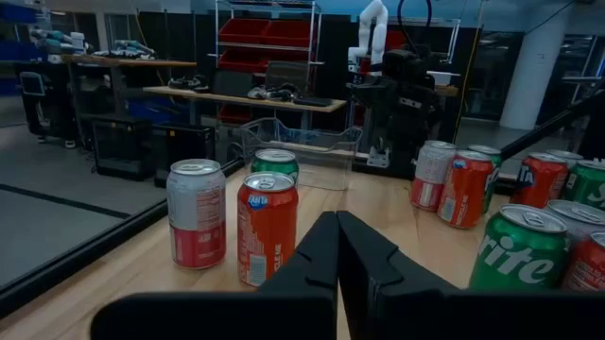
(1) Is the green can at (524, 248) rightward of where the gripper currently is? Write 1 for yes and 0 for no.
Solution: 1
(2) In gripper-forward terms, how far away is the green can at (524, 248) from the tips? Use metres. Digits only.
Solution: 0.132
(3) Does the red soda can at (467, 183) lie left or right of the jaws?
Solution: right
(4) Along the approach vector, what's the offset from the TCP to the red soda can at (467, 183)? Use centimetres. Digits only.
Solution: 35.4
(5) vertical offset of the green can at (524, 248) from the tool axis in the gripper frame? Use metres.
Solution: down by 0.098
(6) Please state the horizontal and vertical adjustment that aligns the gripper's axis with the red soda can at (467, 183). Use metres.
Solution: right by 0.247, then down by 0.125
